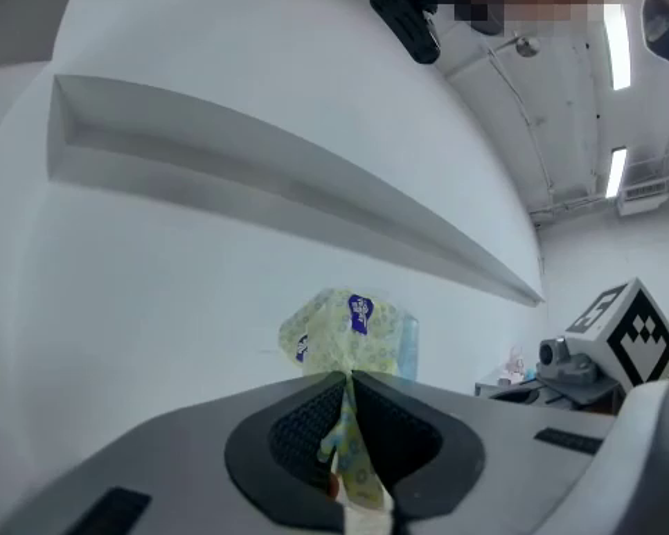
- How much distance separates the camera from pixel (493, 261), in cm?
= 97.8
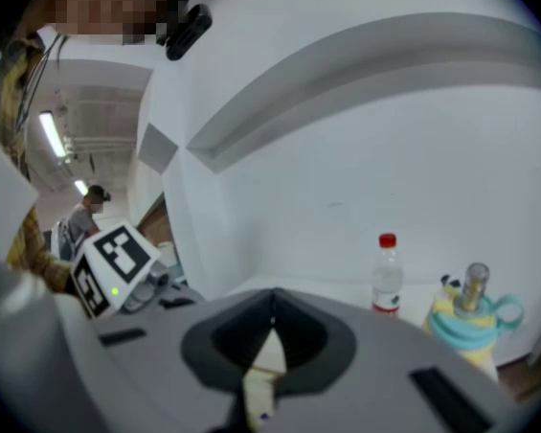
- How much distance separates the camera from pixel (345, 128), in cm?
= 36.7
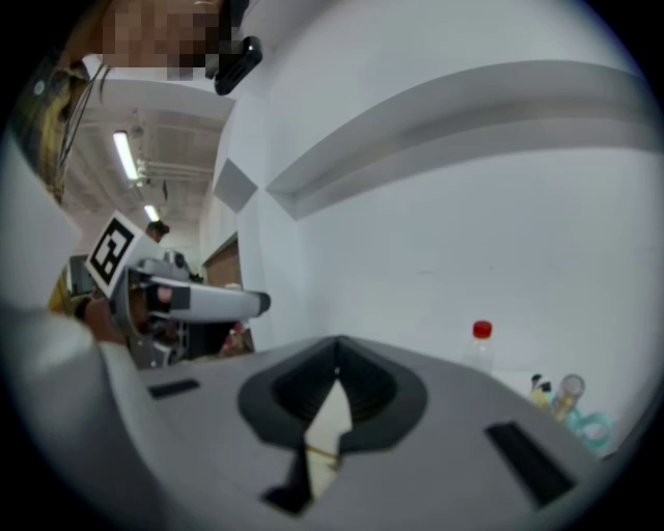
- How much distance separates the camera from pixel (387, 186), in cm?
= 44.0
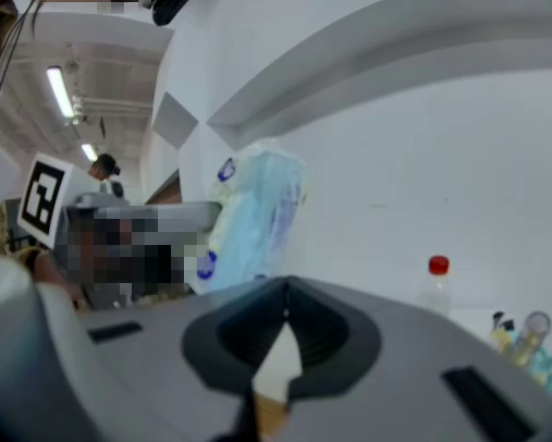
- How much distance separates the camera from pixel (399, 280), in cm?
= 37.9
